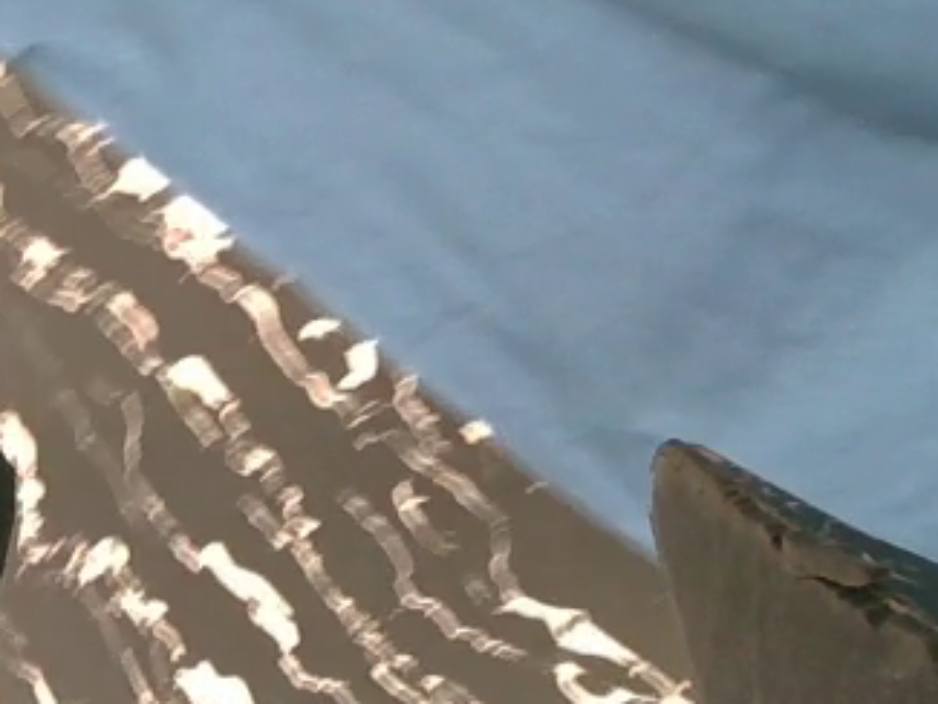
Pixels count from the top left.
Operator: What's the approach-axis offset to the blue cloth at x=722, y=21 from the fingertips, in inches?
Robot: 6.5 inches.
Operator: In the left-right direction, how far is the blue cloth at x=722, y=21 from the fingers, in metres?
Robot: Right by 0.099 metres.
